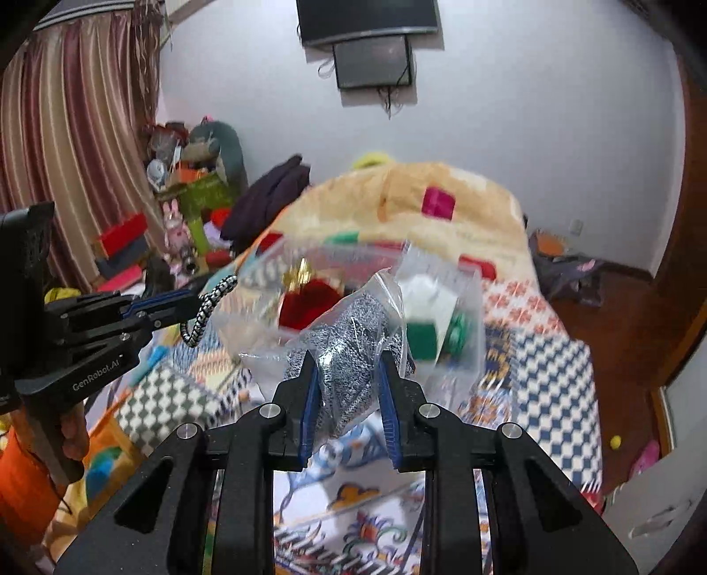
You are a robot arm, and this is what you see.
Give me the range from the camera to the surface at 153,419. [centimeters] 22
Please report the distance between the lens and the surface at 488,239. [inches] 23
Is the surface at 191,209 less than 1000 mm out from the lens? no
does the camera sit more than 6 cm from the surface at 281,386 yes
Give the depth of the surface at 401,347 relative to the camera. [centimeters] 12
